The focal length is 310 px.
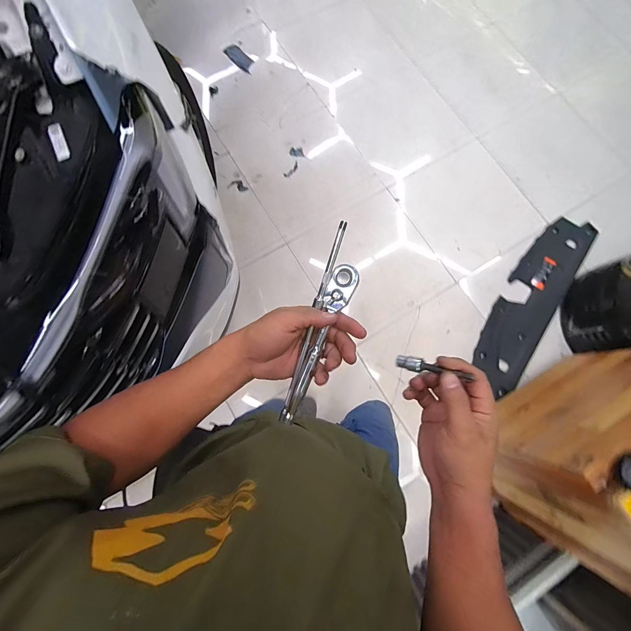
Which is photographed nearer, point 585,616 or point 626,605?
point 626,605

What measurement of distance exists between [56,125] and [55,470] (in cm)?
53.9

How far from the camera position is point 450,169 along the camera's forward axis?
168.3 centimetres

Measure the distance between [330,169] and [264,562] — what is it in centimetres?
167.1

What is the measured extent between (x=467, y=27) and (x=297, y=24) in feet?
3.557

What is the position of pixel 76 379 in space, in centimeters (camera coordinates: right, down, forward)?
(-40.1, 10.7, 51.7)

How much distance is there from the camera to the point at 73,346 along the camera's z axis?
49.8 centimetres

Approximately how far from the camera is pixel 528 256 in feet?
5.117

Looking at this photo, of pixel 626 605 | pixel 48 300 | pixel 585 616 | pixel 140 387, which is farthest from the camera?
pixel 585 616

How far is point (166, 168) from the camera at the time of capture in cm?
59.3

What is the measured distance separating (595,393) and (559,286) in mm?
759

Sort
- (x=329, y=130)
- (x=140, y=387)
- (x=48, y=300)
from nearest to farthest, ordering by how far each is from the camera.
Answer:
(x=140, y=387) → (x=48, y=300) → (x=329, y=130)

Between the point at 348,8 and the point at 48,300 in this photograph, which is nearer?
the point at 48,300

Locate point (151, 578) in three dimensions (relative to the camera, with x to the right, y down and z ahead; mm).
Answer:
(-97, 156, 183)

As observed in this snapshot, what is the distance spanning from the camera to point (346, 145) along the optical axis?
1612 millimetres

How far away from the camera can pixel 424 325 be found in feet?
4.762

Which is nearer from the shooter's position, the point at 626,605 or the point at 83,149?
the point at 83,149

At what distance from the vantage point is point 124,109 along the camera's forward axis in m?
0.514

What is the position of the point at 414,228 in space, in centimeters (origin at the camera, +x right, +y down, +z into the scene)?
(50.8, -44.6, 155.6)

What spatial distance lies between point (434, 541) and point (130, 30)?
1084 millimetres

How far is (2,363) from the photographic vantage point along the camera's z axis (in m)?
0.455

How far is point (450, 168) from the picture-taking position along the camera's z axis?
1.683 meters

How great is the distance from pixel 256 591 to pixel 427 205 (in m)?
1.711
